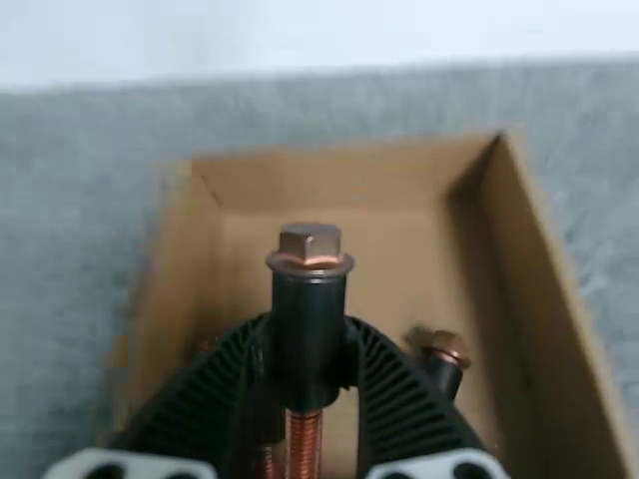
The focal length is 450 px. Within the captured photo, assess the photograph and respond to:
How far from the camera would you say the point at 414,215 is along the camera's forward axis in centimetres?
25.4

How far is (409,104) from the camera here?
312 mm

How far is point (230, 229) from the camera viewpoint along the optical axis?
25.6cm

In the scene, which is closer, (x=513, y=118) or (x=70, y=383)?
(x=70, y=383)

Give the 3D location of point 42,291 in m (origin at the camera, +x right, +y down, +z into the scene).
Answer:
(-0.159, 0.029, 0.248)

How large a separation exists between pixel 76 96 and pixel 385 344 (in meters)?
0.345

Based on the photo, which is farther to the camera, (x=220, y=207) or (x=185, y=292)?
(x=220, y=207)

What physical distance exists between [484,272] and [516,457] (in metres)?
0.085

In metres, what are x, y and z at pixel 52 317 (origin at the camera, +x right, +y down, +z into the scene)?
(-0.147, 0.041, 0.238)

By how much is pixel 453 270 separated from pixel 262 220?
0.362 feet

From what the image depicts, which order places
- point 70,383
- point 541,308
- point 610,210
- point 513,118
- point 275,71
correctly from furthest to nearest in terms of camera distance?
point 275,71, point 513,118, point 610,210, point 70,383, point 541,308

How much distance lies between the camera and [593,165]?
0.267 m

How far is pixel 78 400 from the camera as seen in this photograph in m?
0.210

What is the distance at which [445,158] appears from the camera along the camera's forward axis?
0.740ft

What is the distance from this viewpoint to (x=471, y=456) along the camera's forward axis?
2.91 inches

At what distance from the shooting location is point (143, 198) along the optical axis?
282 mm

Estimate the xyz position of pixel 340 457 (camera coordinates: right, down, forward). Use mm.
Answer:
(4, 89, 185)

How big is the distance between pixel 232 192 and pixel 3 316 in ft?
0.458

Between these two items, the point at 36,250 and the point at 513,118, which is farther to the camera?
the point at 513,118

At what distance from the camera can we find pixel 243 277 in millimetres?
239

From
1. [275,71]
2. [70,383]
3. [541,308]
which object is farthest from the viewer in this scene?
[275,71]

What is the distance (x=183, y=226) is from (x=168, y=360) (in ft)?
0.192

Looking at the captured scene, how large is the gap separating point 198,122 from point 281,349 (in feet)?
0.808
